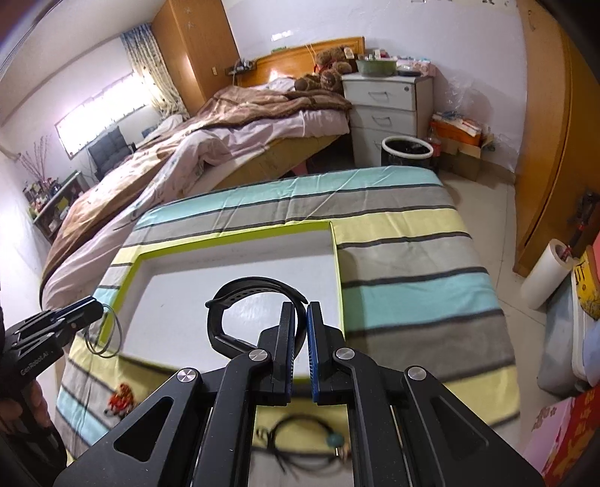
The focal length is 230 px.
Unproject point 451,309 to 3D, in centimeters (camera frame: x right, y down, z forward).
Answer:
(13.6, 5.2, 16.7)

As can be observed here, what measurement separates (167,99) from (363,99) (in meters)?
2.37

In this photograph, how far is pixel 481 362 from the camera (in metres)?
0.13

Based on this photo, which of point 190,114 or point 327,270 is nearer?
point 327,270

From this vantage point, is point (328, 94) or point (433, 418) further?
point (328, 94)

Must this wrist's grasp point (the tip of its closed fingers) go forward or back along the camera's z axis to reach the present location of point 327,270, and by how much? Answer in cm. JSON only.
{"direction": "forward", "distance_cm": 10.3}

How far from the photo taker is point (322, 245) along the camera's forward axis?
0.25m

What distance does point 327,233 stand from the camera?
0.24 m

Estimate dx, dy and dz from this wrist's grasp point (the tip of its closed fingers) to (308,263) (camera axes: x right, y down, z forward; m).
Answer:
(0.010, -0.024, 0.114)

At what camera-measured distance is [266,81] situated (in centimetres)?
170.4

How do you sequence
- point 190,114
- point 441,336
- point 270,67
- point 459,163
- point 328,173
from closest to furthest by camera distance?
point 441,336 < point 328,173 < point 459,163 < point 270,67 < point 190,114

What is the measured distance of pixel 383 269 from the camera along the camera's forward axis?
217 mm

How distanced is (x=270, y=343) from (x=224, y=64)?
2.65 metres

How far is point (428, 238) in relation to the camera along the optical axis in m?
0.23

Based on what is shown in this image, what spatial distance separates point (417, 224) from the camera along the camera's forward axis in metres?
0.24

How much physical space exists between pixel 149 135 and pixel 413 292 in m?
2.91

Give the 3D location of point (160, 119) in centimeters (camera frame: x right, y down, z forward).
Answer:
(-168.0, -161.9, 210.6)

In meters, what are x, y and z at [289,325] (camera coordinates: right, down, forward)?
(-0.004, 0.032, 0.097)

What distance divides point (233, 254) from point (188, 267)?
7.1 cm

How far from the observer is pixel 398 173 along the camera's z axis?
0.32 meters

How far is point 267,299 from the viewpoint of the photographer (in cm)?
22.3

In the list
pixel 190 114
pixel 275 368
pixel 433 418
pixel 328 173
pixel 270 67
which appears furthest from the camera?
pixel 190 114

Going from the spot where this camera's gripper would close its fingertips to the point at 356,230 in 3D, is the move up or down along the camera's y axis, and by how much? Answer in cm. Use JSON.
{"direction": "up", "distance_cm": 6.1}

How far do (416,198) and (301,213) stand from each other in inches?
6.26

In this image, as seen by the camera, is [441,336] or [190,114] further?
[190,114]

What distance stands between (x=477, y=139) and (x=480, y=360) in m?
1.30

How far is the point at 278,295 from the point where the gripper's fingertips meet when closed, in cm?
9.8
